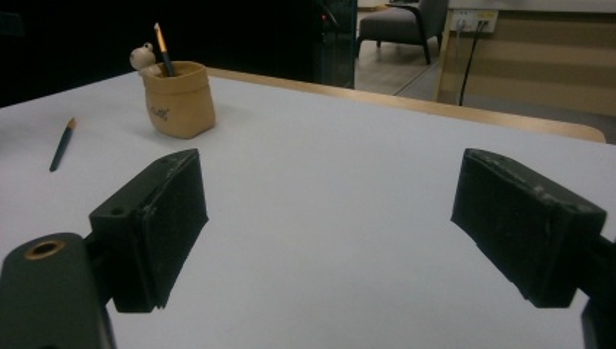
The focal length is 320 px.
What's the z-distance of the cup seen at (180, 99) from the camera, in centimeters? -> 36 centimeters
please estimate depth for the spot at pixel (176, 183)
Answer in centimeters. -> 8 centimeters
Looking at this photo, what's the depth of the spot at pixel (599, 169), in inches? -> 12 inches
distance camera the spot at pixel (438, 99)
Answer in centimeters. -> 156 centimeters
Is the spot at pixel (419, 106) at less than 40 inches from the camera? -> yes
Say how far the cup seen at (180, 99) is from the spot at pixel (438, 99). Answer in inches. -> 57 inches
